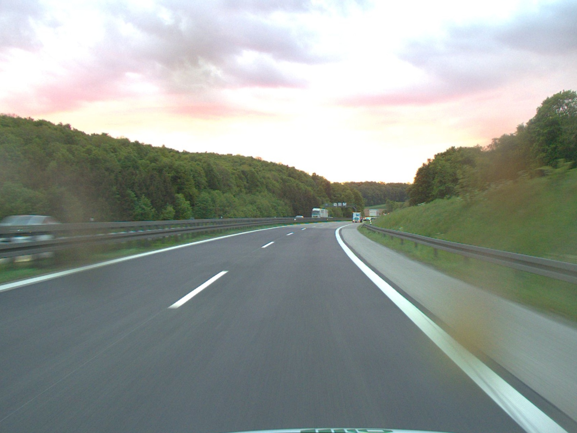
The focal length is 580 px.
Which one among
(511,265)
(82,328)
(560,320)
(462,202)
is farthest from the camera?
(462,202)

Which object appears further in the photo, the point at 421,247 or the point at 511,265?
the point at 421,247

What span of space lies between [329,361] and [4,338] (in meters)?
4.06

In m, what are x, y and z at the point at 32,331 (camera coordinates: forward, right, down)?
(7.71, -3.31, 1.41)

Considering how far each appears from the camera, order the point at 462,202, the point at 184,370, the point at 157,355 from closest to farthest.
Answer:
the point at 184,370 < the point at 157,355 < the point at 462,202

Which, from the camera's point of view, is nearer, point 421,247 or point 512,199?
point 421,247

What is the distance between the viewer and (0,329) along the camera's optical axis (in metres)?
7.88

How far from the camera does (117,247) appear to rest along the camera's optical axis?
23.2 meters

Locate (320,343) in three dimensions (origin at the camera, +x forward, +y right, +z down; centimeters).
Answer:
(710, 39, 148)

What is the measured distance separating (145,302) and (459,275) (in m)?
8.19

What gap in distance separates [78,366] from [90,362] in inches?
7.2

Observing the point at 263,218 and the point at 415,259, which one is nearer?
the point at 415,259

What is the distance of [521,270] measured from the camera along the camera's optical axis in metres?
11.8

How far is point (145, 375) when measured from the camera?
5.66m

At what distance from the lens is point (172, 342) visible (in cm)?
708

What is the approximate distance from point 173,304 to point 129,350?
3.44 metres

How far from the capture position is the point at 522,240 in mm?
19862

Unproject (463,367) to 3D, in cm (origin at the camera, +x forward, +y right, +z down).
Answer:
(615, 187, 153)

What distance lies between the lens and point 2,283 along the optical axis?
12643mm

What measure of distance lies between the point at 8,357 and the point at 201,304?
4.01m

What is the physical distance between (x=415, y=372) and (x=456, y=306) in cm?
456

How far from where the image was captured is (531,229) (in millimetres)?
20718

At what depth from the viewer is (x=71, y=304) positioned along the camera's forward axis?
10115mm
